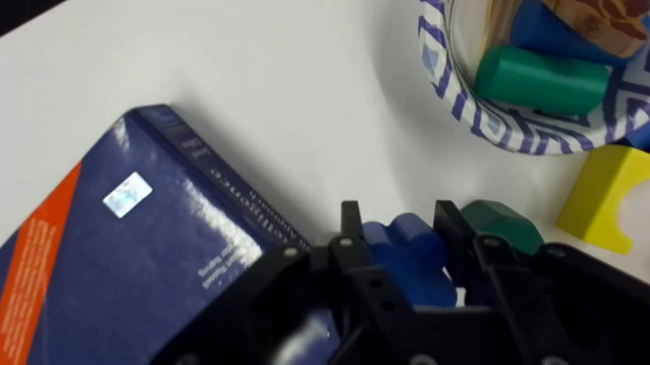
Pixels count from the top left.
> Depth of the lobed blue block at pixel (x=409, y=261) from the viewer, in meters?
0.155 m from the camera.
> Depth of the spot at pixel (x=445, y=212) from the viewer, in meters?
0.154 m from the camera.
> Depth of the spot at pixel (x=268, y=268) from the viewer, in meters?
0.110 m from the camera.
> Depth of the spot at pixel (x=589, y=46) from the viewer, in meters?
0.192 m from the camera.
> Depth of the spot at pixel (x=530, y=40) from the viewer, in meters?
0.200 m from the camera.
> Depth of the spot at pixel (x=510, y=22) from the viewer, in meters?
0.221 m from the camera.
